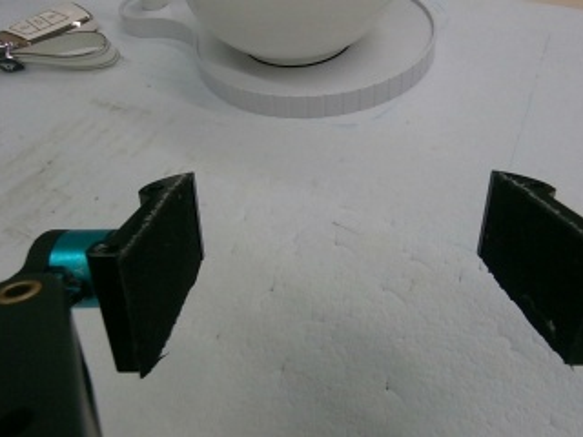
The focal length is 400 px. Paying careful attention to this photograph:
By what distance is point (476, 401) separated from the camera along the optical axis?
0.124m

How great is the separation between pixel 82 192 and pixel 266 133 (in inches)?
3.98

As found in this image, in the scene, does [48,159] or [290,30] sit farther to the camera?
[48,159]

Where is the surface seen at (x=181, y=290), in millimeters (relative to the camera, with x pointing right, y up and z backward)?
(-27, -18, -98)

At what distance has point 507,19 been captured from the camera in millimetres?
287

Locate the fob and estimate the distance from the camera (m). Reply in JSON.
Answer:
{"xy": [40, 28], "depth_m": 0.311}

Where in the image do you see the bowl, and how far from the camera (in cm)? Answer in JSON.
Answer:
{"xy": [288, 28], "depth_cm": 20.1}

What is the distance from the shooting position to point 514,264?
0.093 m

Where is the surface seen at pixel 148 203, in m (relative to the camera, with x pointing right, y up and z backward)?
(-0.033, 0.004, -0.093)

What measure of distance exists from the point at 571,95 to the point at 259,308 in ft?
0.716

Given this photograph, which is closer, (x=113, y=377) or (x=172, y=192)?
(x=172, y=192)

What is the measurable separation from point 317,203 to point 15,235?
0.480 ft

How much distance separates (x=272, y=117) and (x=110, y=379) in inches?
6.18

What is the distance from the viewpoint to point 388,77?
0.229 m

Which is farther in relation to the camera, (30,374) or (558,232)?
(558,232)

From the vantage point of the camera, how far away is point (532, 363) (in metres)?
0.129

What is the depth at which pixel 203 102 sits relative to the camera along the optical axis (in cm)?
24.9

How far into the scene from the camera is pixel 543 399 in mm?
122

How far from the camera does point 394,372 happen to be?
0.437ft
